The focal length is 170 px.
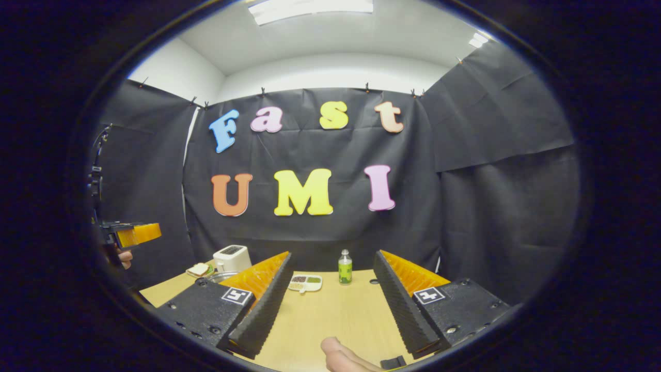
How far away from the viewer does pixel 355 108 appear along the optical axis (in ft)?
3.67

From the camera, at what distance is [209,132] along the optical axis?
2.851 feet

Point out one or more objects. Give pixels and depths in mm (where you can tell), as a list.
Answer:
- wooden table (330, 315): 435 mm
- divided snack dish (305, 282): 674 mm
- small green-labelled bottle (344, 268): 662 mm
- small plate (198, 269)

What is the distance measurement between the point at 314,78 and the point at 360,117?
2.278 ft

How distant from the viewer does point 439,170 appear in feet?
3.17

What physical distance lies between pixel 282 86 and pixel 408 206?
1.48m

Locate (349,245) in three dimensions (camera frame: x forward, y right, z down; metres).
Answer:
(0.963, 0.110, 0.387)

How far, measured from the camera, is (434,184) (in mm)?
990

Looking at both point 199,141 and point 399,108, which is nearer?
point 199,141

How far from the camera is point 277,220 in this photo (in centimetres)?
97.3

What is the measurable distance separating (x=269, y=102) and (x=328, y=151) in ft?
2.19

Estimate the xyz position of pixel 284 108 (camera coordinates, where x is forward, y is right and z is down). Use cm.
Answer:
(107.9, -35.6, -69.7)

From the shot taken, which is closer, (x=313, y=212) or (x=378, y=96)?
(x=313, y=212)

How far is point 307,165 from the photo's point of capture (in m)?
1.05

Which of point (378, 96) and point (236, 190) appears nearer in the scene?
point (236, 190)

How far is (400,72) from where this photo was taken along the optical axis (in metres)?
1.30

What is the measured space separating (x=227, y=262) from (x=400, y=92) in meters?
1.86

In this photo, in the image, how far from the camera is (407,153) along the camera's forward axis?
1044 mm
